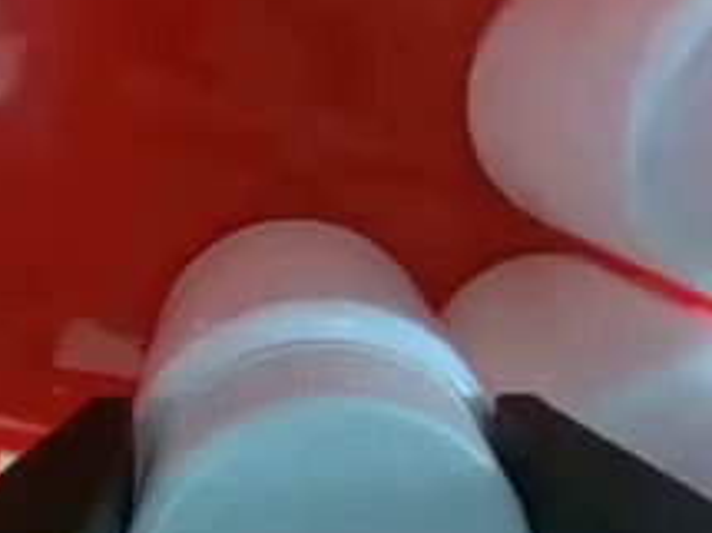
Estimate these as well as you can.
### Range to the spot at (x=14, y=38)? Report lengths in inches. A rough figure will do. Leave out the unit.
6

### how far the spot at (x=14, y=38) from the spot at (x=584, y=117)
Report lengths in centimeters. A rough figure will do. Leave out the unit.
7

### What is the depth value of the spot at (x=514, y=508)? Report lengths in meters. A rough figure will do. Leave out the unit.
0.09

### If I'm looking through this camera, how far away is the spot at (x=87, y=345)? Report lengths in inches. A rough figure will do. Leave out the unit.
6

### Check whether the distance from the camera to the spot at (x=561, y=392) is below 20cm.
Yes

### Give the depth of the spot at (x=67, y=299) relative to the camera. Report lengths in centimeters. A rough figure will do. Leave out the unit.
15

